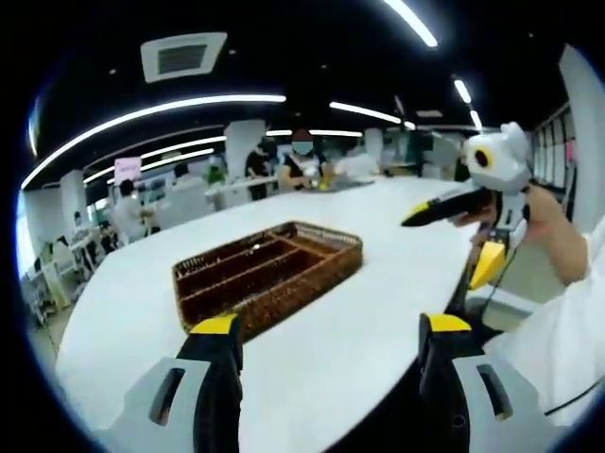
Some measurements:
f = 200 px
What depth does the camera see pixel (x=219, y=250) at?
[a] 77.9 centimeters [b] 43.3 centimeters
[b]
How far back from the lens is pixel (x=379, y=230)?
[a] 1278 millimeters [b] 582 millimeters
[b]
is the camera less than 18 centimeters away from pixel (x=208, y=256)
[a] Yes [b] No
[b]
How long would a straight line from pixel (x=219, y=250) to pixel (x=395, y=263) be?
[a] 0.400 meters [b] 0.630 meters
[a]
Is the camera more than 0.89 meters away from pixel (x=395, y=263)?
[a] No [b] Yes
[a]
